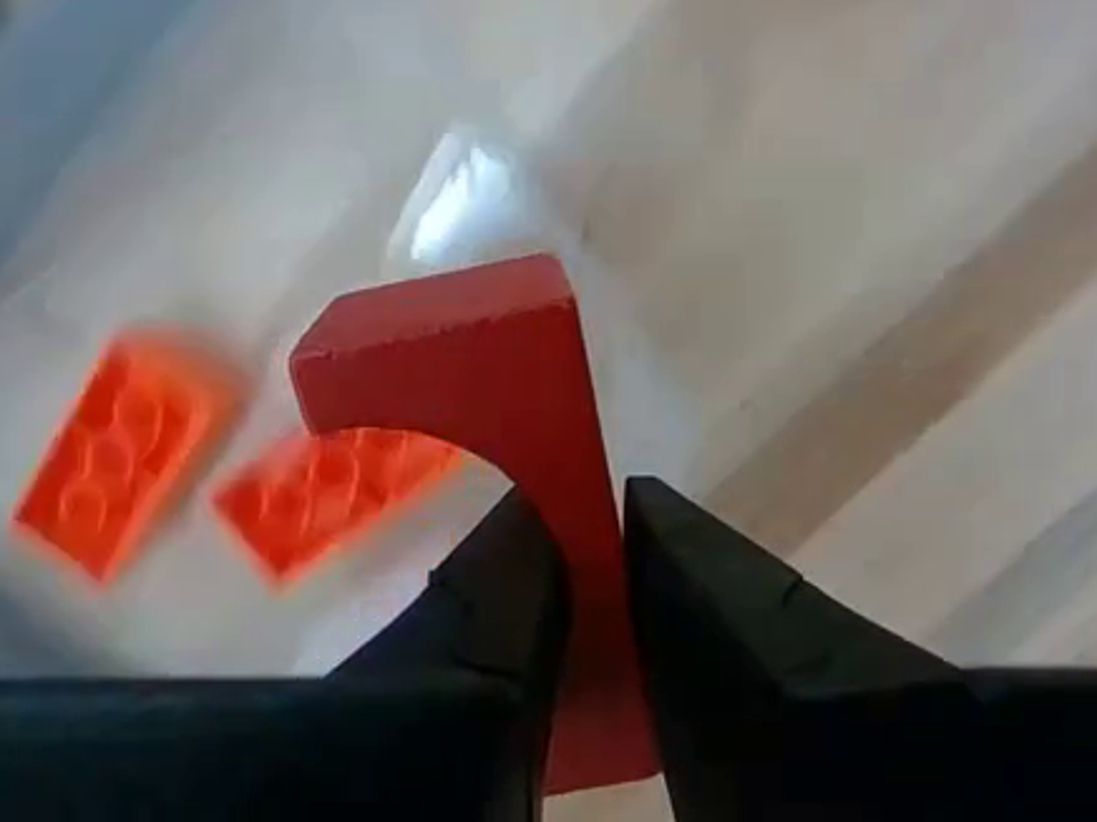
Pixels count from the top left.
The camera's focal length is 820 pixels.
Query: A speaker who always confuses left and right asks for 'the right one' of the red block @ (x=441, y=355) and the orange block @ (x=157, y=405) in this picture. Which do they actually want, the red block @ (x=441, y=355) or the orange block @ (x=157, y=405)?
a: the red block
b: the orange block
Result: b
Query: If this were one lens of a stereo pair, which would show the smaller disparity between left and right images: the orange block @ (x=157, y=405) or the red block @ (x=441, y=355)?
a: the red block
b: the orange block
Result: b
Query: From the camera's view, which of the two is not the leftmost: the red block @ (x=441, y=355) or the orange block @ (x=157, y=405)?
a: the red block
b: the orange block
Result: a
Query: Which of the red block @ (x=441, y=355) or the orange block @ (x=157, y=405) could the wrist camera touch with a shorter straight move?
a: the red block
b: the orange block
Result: a
